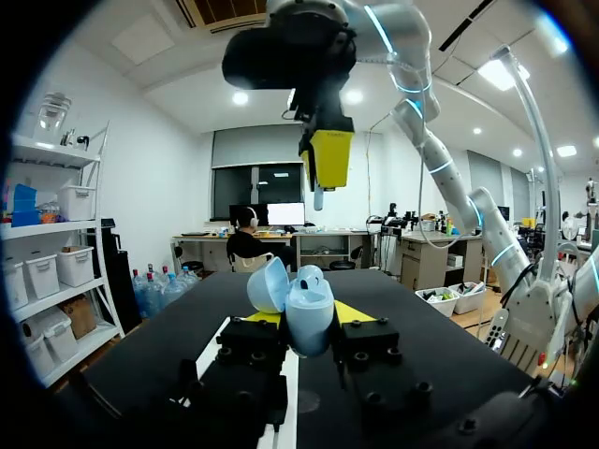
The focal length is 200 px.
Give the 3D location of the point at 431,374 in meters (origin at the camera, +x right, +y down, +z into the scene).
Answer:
(0.179, 0.212, 0.183)

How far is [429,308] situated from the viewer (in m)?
0.385

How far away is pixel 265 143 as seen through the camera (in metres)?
3.013

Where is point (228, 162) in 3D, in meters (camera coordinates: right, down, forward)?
(-1.357, -1.124, 3.031)

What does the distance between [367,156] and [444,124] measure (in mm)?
1438

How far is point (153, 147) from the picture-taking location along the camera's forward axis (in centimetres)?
172.8

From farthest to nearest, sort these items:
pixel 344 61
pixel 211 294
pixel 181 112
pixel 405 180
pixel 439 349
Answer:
pixel 405 180 > pixel 181 112 > pixel 211 294 > pixel 439 349 > pixel 344 61

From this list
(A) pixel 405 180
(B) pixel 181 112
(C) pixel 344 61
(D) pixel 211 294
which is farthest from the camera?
(A) pixel 405 180

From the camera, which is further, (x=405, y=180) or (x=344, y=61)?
(x=405, y=180)

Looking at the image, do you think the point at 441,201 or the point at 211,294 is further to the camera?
the point at 441,201

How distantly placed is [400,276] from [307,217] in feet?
5.253

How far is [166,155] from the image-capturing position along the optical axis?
6.681ft

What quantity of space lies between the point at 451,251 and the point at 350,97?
2239mm

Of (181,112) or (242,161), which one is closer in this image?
(181,112)

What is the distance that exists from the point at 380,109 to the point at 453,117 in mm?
1121

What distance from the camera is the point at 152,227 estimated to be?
184.0cm

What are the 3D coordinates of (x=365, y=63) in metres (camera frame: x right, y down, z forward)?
(0.541, -1.575, 1.326)

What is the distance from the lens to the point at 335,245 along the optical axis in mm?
2746

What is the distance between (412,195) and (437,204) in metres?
0.585

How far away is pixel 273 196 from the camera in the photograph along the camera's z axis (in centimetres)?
314.0

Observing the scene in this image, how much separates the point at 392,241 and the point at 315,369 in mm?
2451

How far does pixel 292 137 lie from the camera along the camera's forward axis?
3.005 meters

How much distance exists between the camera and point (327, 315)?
0.273ft
